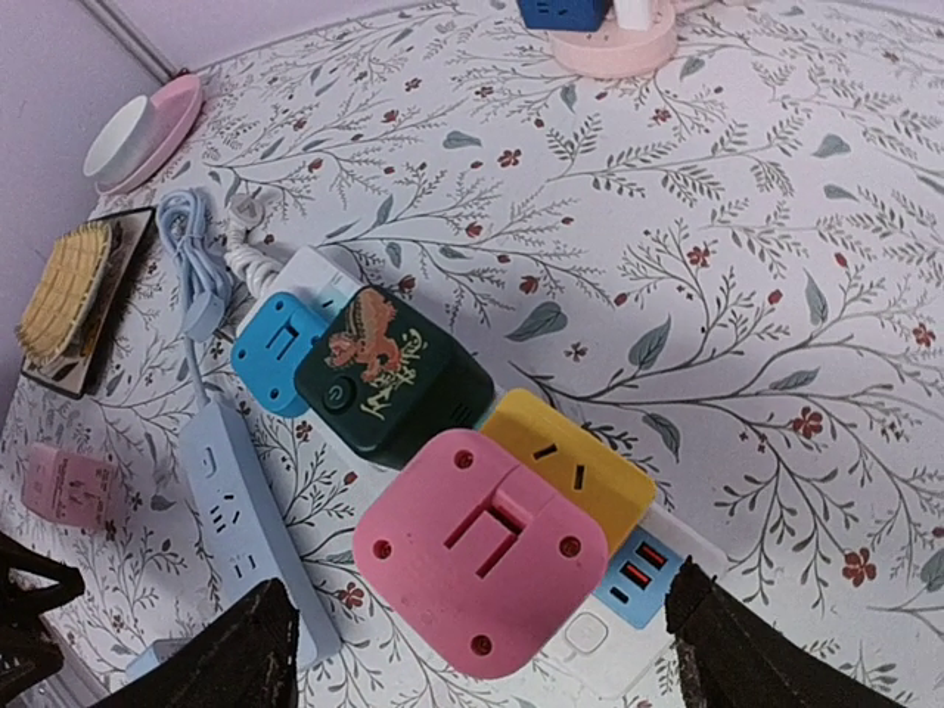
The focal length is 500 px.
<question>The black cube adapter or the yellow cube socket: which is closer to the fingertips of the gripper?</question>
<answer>The yellow cube socket</answer>
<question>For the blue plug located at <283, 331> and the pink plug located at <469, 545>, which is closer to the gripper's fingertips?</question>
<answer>The pink plug</answer>
